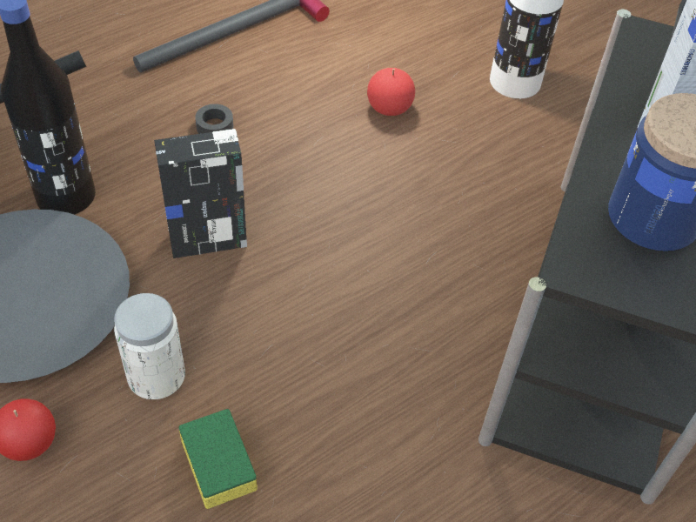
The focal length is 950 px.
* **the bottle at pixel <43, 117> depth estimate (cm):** 108.3
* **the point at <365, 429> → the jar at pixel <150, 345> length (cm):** 25.3
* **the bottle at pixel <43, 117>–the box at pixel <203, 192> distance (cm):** 19.8
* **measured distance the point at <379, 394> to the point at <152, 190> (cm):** 41.7
